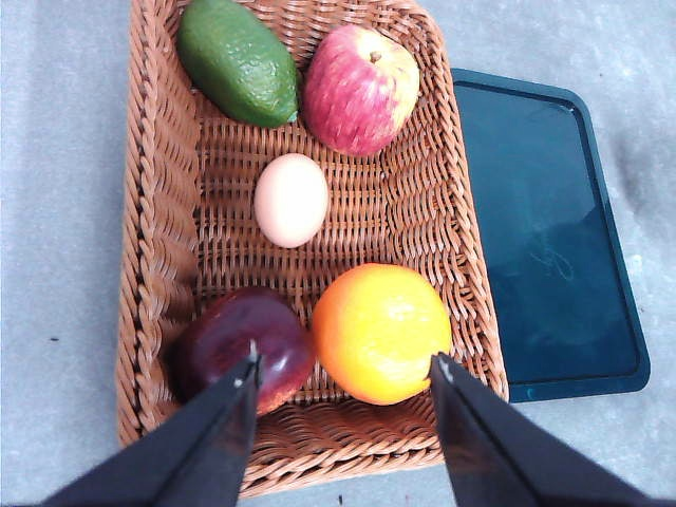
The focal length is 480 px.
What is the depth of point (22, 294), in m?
0.256
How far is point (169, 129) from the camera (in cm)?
26.3
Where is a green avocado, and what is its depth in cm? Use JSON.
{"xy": [236, 60], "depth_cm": 27.2}
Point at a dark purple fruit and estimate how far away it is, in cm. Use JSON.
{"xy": [251, 314], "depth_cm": 22.4}
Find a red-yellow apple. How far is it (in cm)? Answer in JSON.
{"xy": [362, 81], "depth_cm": 27.6}
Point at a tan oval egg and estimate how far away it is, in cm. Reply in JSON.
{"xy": [292, 189], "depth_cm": 27.3}
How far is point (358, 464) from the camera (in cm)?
22.7
